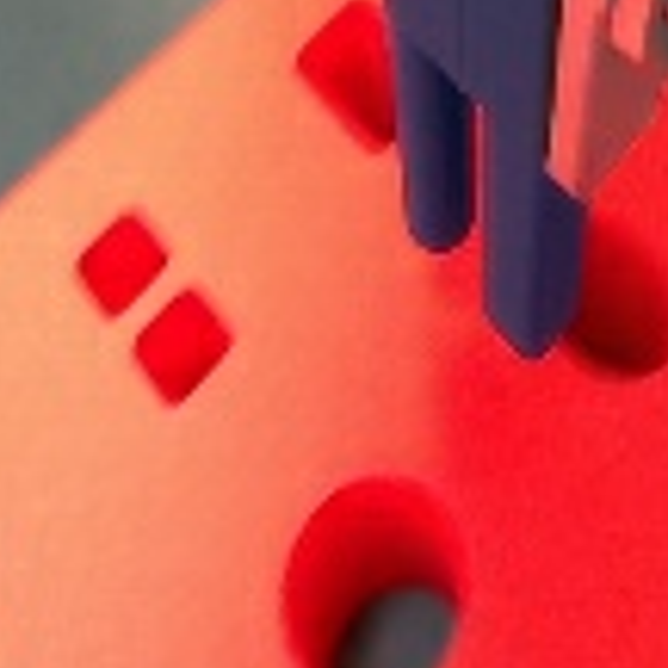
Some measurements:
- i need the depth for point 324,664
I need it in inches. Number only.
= 8.8
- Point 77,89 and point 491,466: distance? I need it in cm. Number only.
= 19.4
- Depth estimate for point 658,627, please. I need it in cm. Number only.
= 18.0
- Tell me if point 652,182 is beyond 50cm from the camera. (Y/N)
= N
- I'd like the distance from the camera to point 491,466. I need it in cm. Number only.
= 19.7
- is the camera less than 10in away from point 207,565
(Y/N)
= Y
